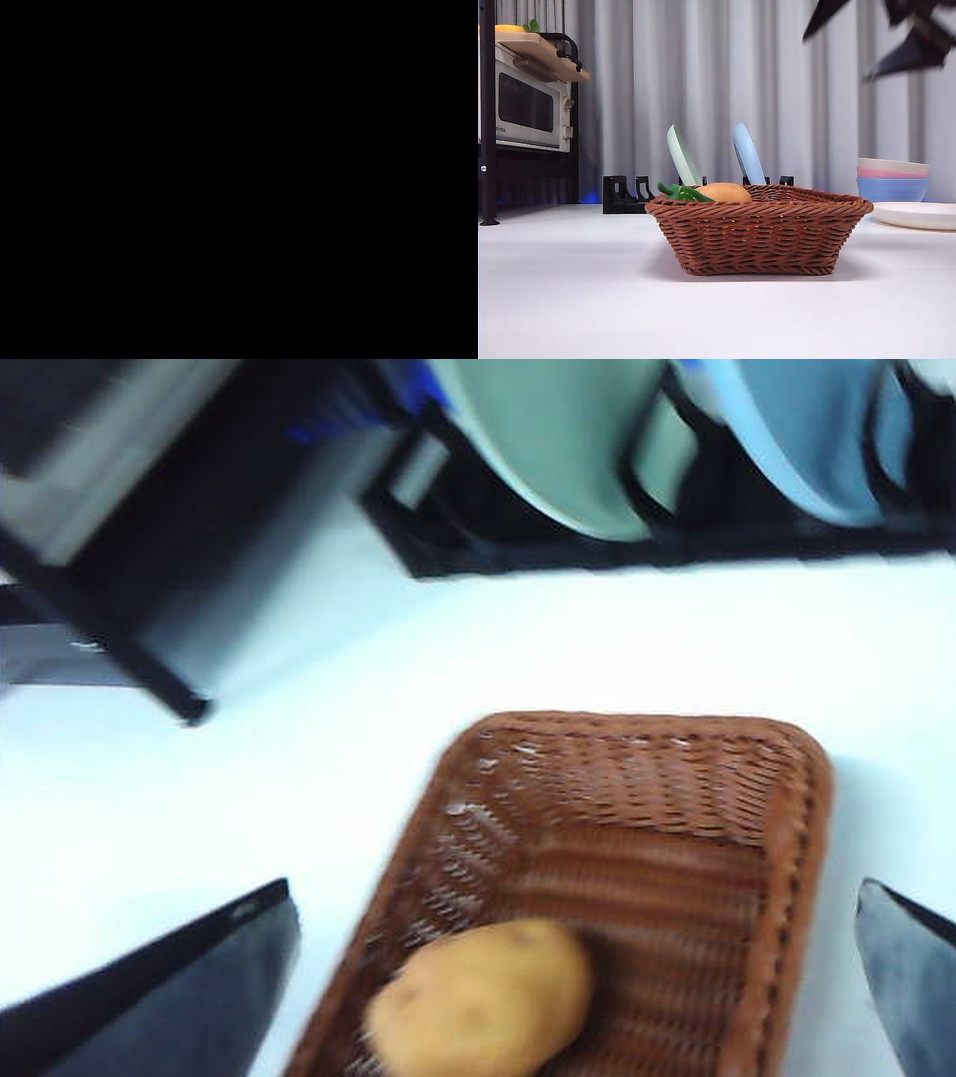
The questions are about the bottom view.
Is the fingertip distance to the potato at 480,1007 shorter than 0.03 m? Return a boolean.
false
